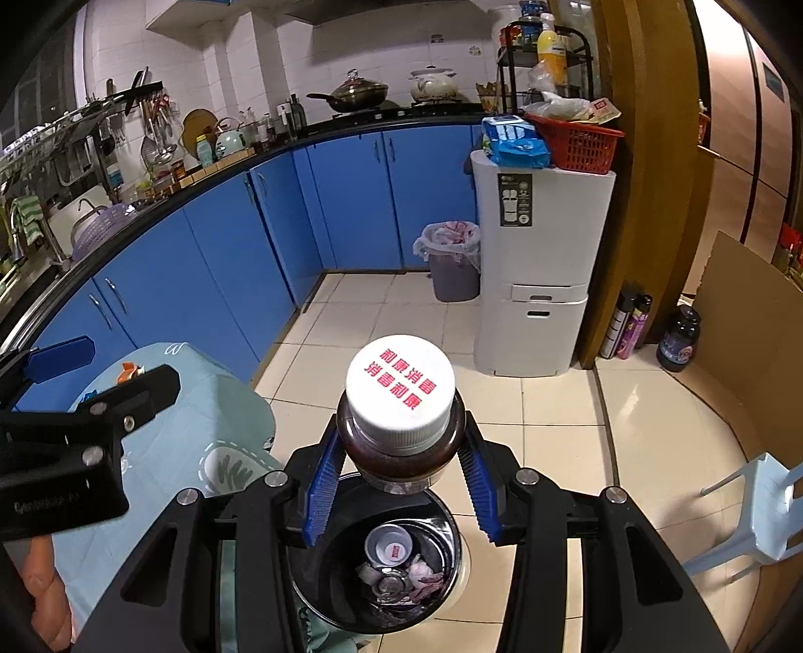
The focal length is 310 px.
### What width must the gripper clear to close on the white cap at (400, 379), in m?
0.028 m

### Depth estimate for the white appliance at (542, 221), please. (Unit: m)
0.639 m

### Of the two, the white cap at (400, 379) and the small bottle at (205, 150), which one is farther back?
The small bottle

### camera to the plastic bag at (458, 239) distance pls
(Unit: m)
1.245 m

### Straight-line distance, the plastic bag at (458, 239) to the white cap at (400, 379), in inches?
50.0 in

